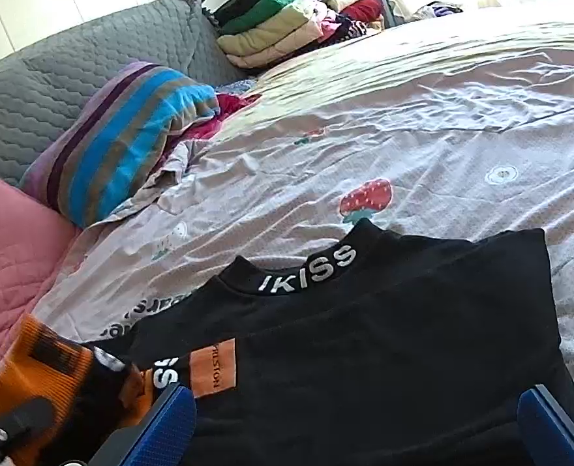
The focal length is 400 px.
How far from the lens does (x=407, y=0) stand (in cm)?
229.0

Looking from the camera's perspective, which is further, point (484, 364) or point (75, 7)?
point (75, 7)

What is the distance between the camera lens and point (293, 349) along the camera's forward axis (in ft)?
0.927

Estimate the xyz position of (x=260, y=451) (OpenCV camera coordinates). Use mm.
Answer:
(-20, 128, 213)

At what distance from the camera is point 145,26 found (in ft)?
4.851

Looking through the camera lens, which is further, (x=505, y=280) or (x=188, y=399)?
(x=505, y=280)

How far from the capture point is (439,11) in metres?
1.967

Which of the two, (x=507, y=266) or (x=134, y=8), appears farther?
(x=134, y=8)

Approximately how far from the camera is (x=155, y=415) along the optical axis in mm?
95

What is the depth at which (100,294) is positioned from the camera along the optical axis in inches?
21.70

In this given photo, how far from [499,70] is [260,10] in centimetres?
151.4

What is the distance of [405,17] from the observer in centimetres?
230.4

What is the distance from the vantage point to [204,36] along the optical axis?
5.751ft

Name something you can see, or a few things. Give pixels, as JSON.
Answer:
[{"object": "grey padded headboard", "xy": [0, 104]}]

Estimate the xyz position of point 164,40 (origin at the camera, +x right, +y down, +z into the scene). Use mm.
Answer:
(-553, -830, 1529)

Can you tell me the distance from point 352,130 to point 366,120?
0.120 feet

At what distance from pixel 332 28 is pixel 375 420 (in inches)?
74.84

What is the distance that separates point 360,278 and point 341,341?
63mm
